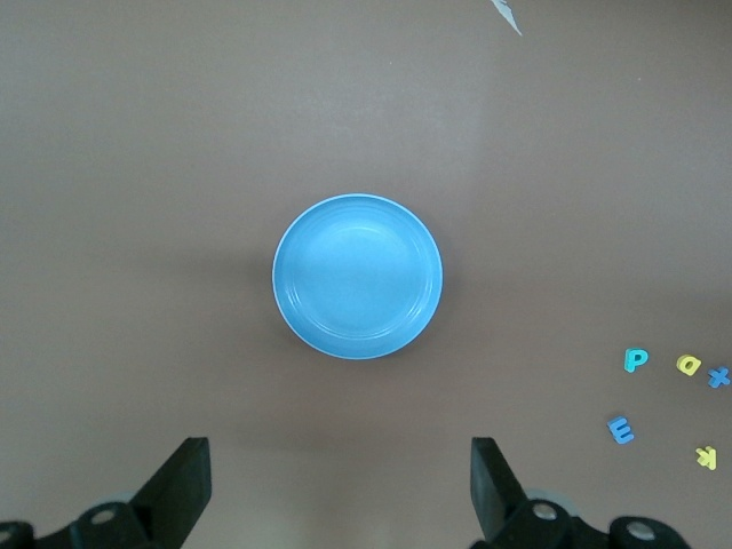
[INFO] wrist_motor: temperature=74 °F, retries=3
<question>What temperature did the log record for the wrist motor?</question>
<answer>74 °F</answer>
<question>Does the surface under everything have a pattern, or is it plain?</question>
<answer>Mostly plain</answer>
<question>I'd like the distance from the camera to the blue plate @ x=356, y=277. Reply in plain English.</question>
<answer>Maybe 535 mm.</answer>
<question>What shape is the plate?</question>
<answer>The plate is round.</answer>
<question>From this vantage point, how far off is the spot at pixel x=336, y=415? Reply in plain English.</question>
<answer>578 mm.</answer>
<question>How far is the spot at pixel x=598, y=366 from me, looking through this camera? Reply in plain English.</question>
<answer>Estimated at 579 mm.</answer>
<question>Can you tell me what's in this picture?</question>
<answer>A blue plate sits on a plain grey-brown surface, with a few small blue and yellow letter-shaped pieces to the right and two black gripper fingers at the bottom edge.</answer>
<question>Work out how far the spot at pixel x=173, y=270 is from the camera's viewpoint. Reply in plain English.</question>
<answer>It's about 530 mm away.</answer>
